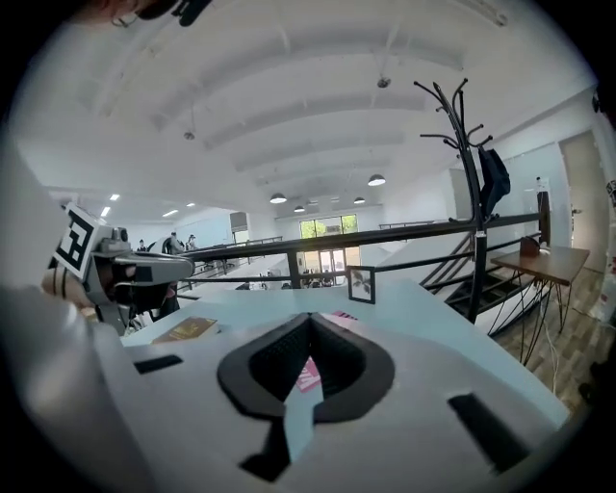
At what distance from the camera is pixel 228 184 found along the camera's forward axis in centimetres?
435.6

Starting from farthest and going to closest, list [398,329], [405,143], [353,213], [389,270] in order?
[353,213], [405,143], [389,270], [398,329]

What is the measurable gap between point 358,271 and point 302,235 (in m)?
6.617

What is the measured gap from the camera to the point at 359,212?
273.78 inches

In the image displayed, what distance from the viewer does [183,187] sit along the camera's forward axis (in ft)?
9.427

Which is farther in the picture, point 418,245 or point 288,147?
point 288,147

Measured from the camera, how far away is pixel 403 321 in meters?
0.375

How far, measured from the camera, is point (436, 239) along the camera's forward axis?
2.003 m

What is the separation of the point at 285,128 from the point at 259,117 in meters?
0.717

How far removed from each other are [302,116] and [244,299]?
3.695m

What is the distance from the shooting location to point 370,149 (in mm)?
4109

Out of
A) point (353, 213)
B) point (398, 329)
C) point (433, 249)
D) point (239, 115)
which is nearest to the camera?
point (398, 329)

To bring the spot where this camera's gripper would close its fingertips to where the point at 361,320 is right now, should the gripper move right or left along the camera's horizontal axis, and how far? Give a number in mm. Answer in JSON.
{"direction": "right", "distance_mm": 182}

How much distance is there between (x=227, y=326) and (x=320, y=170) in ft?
18.534

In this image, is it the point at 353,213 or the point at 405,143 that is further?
the point at 353,213

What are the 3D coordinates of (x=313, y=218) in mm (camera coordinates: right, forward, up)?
(214, 7276, 1142)

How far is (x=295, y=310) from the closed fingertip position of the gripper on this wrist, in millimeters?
509

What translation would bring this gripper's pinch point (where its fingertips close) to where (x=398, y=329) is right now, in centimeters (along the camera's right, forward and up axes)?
(27.0, 23.8, -20.9)

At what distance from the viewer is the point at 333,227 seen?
7.163 meters

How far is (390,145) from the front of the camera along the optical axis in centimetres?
383.0

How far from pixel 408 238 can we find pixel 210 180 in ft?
16.064

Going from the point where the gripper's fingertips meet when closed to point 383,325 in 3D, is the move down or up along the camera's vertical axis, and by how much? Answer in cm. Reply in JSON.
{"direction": "down", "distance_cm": 21.0}

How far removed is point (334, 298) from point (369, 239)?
0.395 meters

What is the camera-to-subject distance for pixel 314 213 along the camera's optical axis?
286.61 inches

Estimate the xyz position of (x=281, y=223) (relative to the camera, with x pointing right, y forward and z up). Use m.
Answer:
(-1.398, 7.228, 0.847)

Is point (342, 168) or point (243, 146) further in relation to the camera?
point (342, 168)

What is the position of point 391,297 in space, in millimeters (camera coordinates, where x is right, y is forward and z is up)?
(347, 540, -239)
